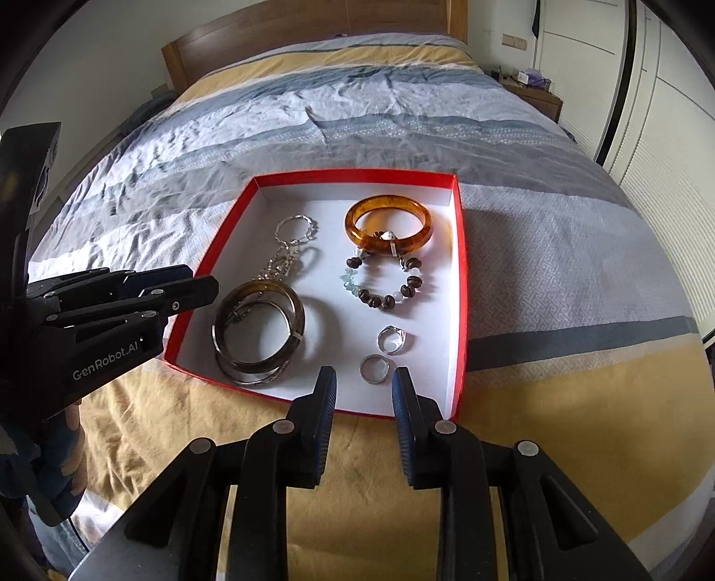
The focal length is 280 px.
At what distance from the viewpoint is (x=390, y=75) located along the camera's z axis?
2.116 feet

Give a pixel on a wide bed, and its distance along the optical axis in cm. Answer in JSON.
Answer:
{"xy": [357, 133], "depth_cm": 37.1}

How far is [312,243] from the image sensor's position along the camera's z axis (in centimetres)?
24.3

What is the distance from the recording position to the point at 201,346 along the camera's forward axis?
0.198 meters

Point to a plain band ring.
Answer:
(374, 368)

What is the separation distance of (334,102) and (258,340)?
1.836 ft

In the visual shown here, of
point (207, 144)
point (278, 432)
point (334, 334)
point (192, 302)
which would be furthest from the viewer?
point (207, 144)

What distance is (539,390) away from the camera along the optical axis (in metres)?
0.154

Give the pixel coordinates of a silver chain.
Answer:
(279,264)

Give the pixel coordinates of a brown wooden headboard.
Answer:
(304, 31)

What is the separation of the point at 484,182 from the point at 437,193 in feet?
0.273

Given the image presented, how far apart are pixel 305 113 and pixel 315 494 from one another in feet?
2.024

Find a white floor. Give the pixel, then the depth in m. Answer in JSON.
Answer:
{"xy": [433, 320], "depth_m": 0.195}

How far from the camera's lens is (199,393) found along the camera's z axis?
0.589 ft

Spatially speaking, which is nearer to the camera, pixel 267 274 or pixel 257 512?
pixel 257 512

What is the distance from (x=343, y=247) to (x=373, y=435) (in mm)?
154

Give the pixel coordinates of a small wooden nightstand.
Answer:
[536, 96]

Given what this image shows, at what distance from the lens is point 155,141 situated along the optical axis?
611 mm

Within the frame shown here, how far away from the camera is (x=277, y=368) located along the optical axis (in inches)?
7.32

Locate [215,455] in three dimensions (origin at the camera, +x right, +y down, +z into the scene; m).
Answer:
(-0.042, 0.043, 0.062)

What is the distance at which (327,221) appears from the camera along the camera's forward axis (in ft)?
0.834

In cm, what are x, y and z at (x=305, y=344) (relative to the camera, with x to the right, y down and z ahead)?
(-4.3, 2.9, 19.7)
